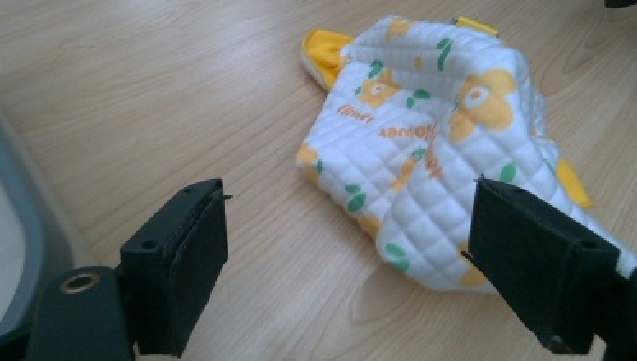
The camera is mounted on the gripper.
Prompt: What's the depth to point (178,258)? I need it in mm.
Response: 68mm

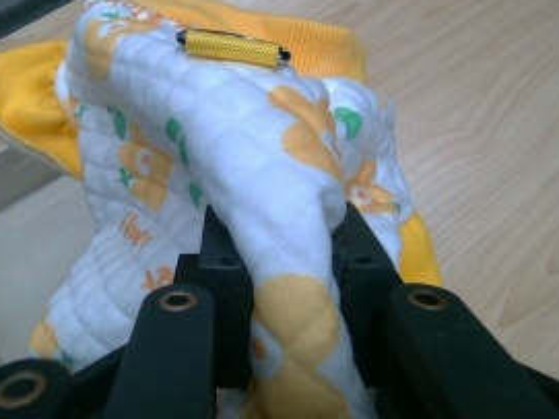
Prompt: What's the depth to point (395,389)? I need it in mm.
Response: 76mm

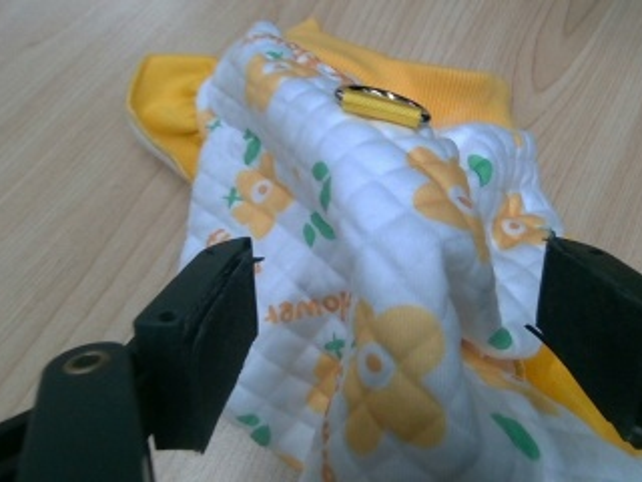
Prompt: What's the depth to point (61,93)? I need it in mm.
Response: 210mm

